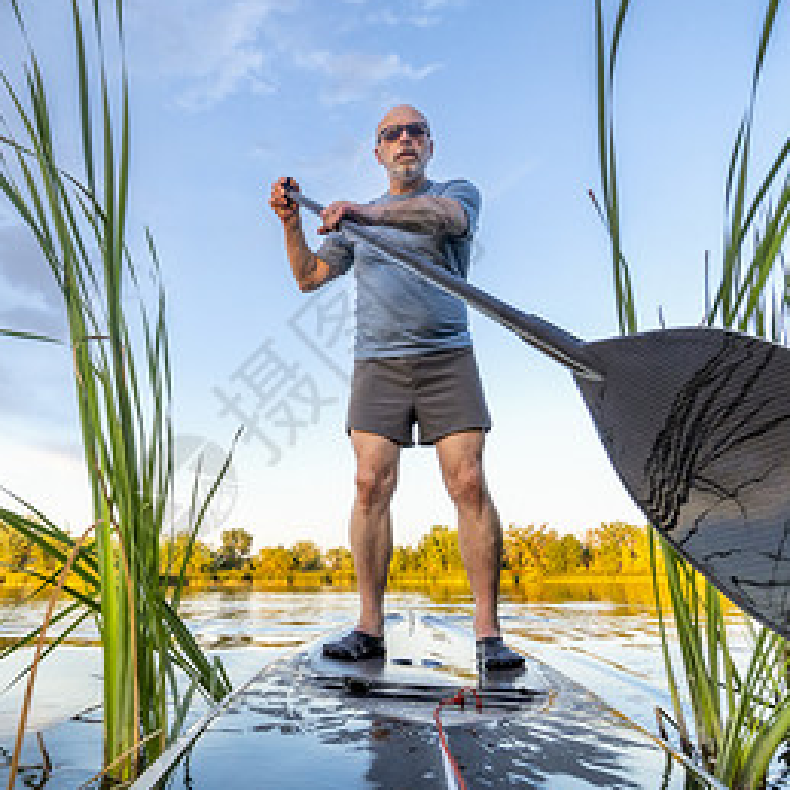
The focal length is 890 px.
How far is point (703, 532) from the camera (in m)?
1.27
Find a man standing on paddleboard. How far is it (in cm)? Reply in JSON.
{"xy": [407, 370], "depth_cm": 277.5}
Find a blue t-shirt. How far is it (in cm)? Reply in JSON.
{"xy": [404, 291], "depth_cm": 279.8}
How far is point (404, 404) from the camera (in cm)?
276.9
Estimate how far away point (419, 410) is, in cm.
276.1
